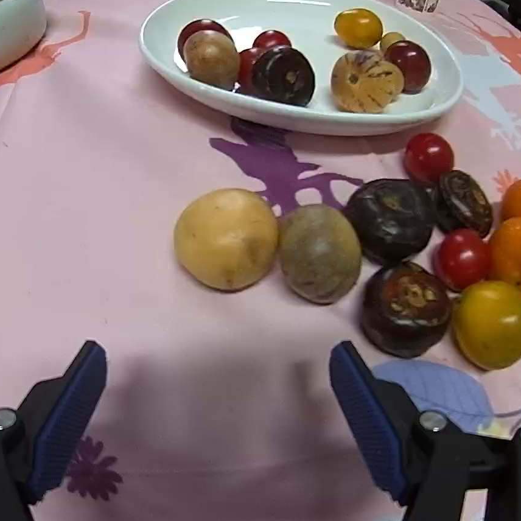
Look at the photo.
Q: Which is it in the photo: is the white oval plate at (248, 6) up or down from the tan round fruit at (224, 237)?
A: up
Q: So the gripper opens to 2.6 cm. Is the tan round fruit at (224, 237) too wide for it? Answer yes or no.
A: Yes
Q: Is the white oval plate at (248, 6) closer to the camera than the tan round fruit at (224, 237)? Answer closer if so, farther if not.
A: farther
